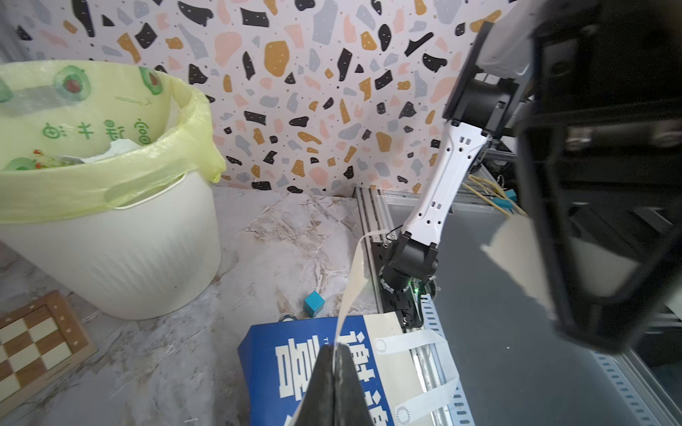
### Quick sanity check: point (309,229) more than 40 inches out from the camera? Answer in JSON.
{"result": false}

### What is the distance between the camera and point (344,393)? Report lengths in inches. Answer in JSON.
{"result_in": 2.7}

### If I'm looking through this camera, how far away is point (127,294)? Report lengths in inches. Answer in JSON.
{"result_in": 13.4}

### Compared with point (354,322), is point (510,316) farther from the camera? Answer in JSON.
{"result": true}

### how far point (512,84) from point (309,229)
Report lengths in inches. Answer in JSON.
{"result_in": 18.1}

